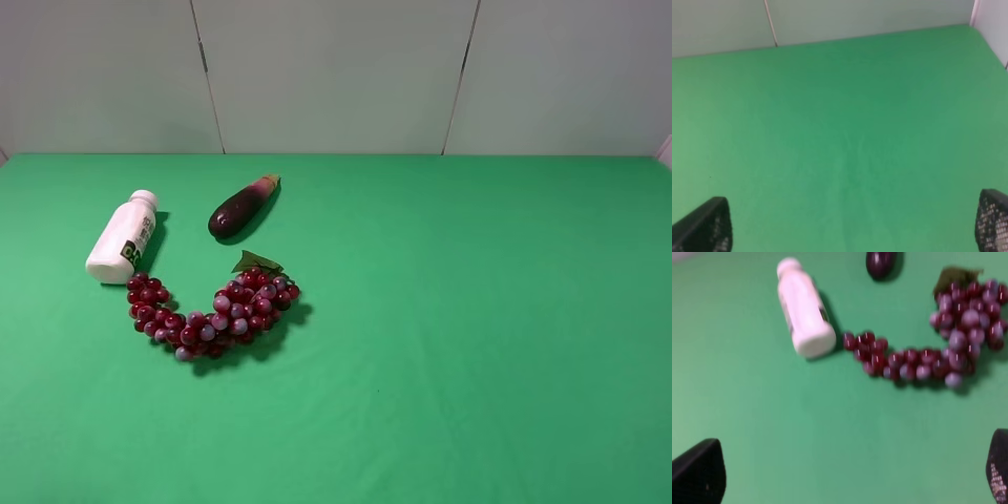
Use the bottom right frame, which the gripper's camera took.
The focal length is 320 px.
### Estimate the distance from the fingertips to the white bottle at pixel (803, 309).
27.7cm

